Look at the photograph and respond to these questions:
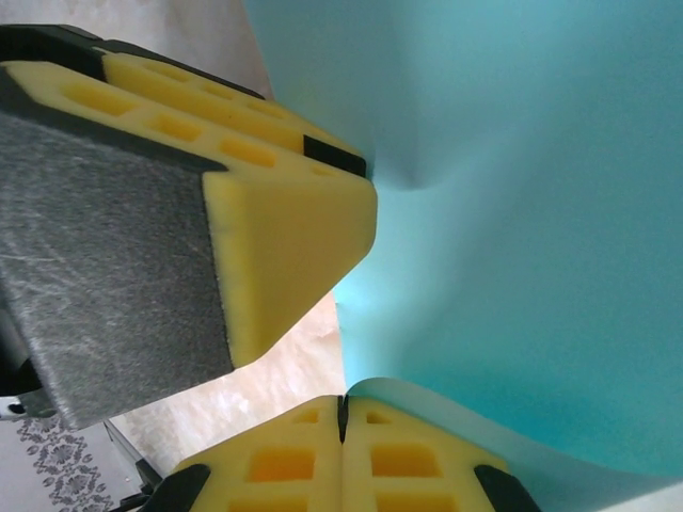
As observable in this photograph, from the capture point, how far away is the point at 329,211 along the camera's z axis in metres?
0.073

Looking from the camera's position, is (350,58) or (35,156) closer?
(35,156)

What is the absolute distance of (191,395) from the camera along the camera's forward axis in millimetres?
278

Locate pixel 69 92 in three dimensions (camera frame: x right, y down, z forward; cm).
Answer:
(-4.2, -2.6, 6.4)

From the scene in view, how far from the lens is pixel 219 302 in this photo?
66 mm

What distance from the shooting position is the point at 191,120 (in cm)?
7.3

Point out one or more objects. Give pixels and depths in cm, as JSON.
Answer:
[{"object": "sheet", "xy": [534, 213], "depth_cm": 7.8}]

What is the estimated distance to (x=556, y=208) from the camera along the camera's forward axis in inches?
2.93

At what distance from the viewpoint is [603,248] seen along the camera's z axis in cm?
7.1

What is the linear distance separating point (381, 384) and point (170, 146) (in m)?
0.060

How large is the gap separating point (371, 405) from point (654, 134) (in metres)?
0.066

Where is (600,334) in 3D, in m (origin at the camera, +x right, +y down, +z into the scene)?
(0.047, 0.014, 0.076)

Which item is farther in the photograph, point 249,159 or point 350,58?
point 350,58

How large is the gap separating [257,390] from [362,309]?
0.326ft

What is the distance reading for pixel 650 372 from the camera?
7.2cm

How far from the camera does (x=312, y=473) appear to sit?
68mm

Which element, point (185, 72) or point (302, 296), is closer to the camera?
point (302, 296)

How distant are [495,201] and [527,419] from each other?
0.161 feet
